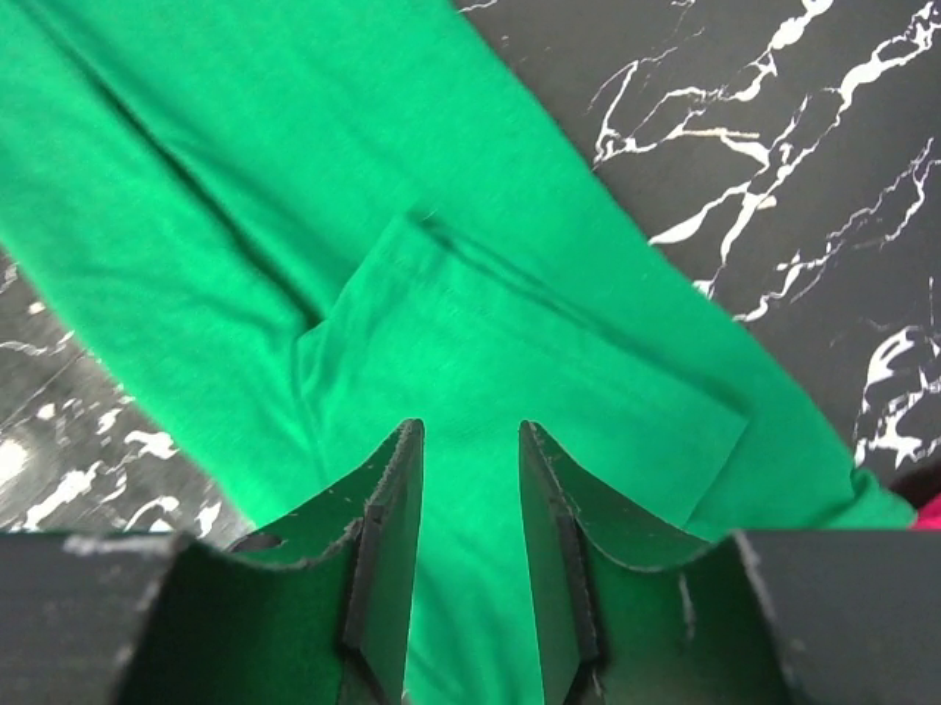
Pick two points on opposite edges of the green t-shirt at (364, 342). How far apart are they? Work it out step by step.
Real size ≈ 20.9 cm
Edge pixels: (216, 478), (574, 153)
Size in the image = √((574 − 216)² + (478 − 153)²) = 484 px
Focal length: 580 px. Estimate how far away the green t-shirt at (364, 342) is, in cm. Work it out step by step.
Distance from the camera = focal length × real size / size in the image = 580 × 20.9 / 484 = 25.0 cm
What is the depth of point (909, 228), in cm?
23.6
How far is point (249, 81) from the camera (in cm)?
23.7
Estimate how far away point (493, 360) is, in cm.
24.8
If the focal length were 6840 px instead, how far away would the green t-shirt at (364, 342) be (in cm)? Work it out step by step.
Distance from the camera = focal length × real size / size in the image = 6840 × 20.9 / 484 = 295.4 cm
